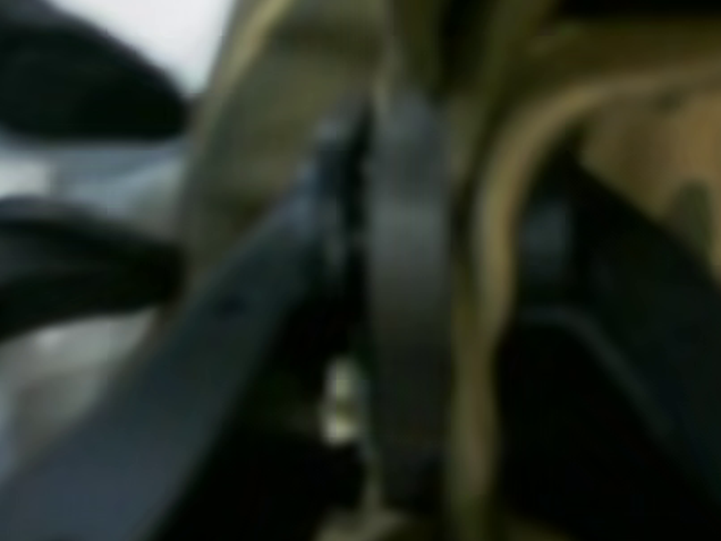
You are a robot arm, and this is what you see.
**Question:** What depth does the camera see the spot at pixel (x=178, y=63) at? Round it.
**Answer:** Approx. 24 centimeters

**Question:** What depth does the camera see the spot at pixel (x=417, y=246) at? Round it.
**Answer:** Approx. 9 centimeters

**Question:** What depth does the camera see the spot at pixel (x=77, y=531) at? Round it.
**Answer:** Approx. 6 centimeters

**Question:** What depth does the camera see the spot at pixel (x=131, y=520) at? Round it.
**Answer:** Approx. 6 centimeters

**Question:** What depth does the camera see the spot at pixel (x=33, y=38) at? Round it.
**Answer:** Approx. 21 centimeters

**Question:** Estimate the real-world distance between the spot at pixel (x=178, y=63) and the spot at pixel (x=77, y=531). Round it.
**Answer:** Approx. 19 centimeters

